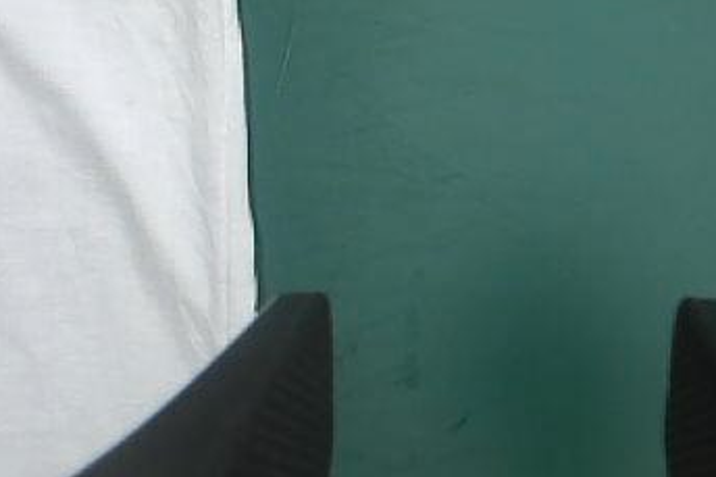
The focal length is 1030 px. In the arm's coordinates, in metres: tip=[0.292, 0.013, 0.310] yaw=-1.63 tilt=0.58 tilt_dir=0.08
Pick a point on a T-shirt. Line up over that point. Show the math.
T-shirt: at (40, 215)
Where the gripper would land: (546, 338)
Gap right in the image ≈ -0.177 m
Gap up in the image ≈ 0.038 m
Image right, in the arm's axes = (cos(yaw), sin(yaw)) = (cos(-1.63), sin(-1.63)) = (-0.059, -0.998)
Image up, in the arm's axes = (-sin(yaw), cos(yaw)) = (0.998, -0.059)
Move = gap right * image right + gap up * image up = -0.177 * (-0.059, -0.998) + 0.038 * (0.998, -0.059) = (0.048, 0.174) m
Goal = tip + move = (0.292, 0.013) + (0.048, 0.174) = (0.340, 0.187) m
Length of the move = sqrt(0.048^2 + 0.174^2) = 0.180 m
Lined up before moving (within 0.02 m)? 0.180 >= 0.02, so no
